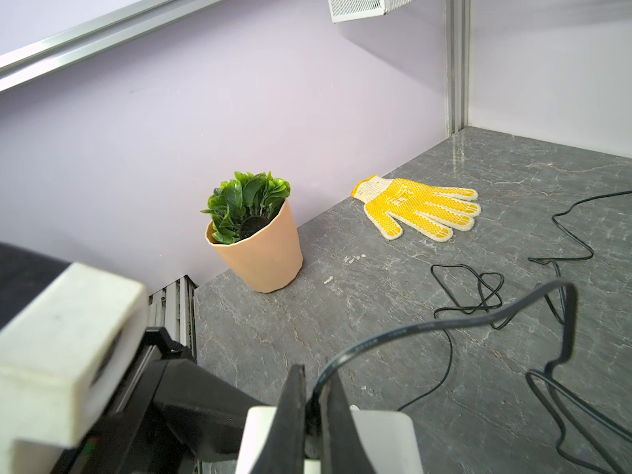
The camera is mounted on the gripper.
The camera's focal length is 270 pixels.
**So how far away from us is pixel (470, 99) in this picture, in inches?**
24.3 inches

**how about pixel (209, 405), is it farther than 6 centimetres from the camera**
Yes

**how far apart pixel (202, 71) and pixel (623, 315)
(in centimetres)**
60.2 centimetres

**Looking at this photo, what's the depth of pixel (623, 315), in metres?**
0.273 metres

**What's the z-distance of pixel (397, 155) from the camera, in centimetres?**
64.9 centimetres

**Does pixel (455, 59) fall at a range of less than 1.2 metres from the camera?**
Yes

